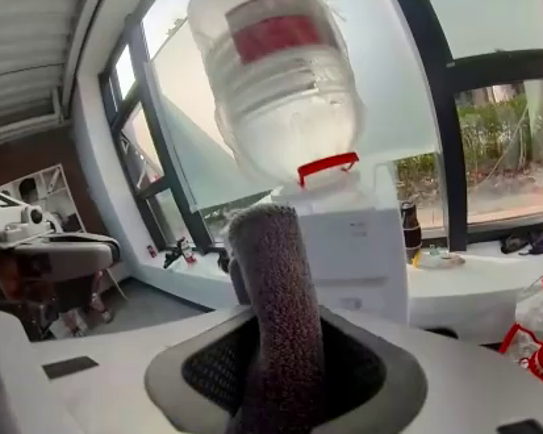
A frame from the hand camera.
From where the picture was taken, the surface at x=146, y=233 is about 2.157 m away.
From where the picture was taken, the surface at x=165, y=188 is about 1.715 m away.
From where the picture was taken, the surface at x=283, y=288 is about 0.077 m away.
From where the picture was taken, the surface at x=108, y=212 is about 2.081 m away.
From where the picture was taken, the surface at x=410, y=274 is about 0.650 m away.
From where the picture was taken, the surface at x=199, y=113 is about 1.197 m away.
